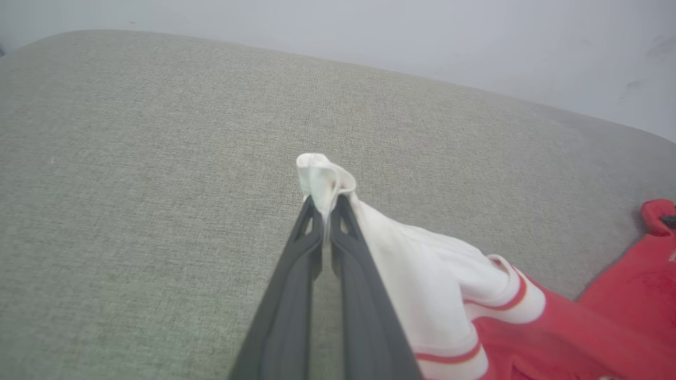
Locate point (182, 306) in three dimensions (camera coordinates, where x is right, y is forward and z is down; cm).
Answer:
(-7.9, 13.3, 6.6)

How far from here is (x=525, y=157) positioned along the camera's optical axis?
0.263 meters

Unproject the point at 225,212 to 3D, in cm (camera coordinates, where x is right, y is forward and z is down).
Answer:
(-7.1, 16.9, 2.1)

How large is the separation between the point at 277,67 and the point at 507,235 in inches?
11.52

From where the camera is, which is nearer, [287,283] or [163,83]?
[287,283]

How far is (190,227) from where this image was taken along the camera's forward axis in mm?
159

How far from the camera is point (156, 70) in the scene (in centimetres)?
26.7

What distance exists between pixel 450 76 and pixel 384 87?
1.149 ft

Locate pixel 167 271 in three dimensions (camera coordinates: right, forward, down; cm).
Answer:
(-9.3, 14.2, 5.0)

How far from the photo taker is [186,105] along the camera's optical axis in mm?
233

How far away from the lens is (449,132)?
26.8cm

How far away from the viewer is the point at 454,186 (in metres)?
0.216

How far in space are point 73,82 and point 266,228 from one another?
0.253 m

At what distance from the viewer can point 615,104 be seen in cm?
60.6

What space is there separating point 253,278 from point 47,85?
11.10 inches

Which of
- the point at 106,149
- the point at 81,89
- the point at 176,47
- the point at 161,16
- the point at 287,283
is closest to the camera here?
the point at 287,283

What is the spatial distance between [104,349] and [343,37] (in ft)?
1.844

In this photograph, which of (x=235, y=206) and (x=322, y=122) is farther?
(x=322, y=122)

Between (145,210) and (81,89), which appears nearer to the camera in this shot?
(145,210)

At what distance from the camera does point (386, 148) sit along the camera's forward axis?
234 mm

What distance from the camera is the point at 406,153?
0.766 feet

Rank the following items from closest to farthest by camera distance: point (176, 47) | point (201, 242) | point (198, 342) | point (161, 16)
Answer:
point (198, 342) < point (201, 242) < point (176, 47) < point (161, 16)

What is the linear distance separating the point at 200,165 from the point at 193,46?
221 millimetres
